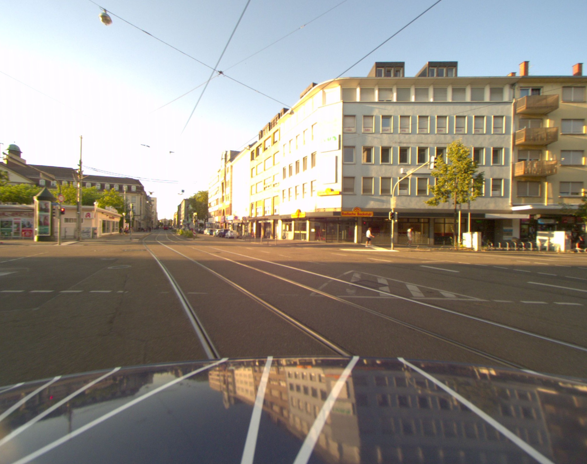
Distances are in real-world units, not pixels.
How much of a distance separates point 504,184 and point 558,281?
70.2ft

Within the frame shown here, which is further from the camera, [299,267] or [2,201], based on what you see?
[2,201]

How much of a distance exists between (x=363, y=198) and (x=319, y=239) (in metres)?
8.90

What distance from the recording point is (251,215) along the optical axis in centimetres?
4645

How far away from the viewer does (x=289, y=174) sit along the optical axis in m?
32.8

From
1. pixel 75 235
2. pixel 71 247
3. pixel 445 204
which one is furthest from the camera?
pixel 75 235

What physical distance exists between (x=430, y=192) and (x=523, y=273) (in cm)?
1356

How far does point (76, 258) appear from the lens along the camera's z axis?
1195cm

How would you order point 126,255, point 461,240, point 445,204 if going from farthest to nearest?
point 445,204, point 461,240, point 126,255

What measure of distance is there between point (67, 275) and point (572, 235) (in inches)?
1518

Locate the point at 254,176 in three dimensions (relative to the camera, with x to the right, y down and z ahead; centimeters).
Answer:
(-714, -988, 4477)

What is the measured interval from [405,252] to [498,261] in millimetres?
6128

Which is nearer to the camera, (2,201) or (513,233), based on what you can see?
(513,233)

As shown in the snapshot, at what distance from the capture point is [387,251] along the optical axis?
21.5 meters

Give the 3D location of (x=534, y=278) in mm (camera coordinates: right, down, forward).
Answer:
(8773, 1694, 10230)

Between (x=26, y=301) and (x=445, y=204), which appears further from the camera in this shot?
(x=445, y=204)

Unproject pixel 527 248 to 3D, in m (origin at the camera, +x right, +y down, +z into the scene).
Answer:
(18.72, 1.27, 22.49)

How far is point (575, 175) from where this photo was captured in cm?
2740

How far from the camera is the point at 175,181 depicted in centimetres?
2800

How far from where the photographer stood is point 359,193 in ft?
84.7

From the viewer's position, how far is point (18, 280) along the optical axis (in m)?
7.19

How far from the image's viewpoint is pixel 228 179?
6102cm

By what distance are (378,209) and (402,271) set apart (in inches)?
639
